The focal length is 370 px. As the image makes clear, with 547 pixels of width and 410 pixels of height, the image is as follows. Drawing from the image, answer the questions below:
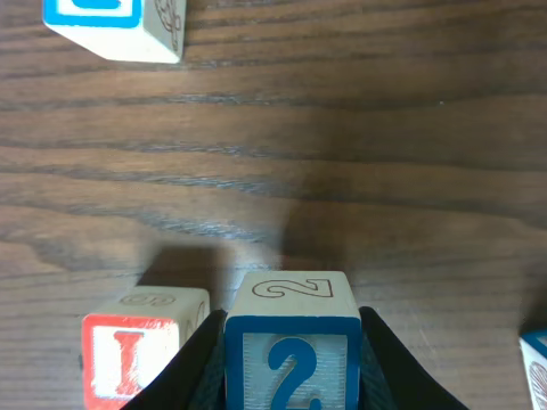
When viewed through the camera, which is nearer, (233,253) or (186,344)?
(186,344)

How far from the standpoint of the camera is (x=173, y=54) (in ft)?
0.408

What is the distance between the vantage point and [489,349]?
0.406 ft

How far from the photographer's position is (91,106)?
0.454ft

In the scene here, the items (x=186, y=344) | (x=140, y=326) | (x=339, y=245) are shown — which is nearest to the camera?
(x=186, y=344)

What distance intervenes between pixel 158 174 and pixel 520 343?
0.139 metres

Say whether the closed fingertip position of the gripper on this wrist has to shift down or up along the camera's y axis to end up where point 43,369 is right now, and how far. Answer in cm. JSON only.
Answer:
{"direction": "down", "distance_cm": 3.1}

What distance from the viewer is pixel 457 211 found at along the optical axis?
0.122 metres

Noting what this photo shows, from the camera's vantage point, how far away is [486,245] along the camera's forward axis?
0.399ft

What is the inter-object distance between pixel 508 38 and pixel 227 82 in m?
0.094

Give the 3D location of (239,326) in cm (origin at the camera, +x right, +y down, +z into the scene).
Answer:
(-0.7, 2.6, 7.9)

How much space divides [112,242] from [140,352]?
0.158 ft

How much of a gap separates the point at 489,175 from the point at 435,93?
33mm

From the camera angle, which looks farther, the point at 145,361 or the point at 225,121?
the point at 225,121

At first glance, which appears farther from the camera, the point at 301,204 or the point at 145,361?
the point at 301,204

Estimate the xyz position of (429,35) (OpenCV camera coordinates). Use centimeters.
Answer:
(5.2, -5.6, 12.0)

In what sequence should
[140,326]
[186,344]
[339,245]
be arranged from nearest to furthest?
[186,344] < [140,326] < [339,245]

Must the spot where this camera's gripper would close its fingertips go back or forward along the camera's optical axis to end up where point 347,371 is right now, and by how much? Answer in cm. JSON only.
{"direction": "back", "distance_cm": 1.7}

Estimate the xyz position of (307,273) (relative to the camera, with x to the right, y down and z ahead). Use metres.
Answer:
(0.010, 0.019, 0.105)

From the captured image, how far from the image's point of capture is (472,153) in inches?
4.74

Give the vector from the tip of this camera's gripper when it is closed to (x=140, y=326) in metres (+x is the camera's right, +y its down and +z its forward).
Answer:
(-0.042, 0.001, 0.014)

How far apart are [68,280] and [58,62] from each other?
0.271 feet

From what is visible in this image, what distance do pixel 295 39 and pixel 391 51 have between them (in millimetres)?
33

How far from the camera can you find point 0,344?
0.151m

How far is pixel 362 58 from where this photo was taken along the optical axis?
0.123 m

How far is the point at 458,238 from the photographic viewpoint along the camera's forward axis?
0.403 feet

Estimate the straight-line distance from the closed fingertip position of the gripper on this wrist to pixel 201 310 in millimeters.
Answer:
43
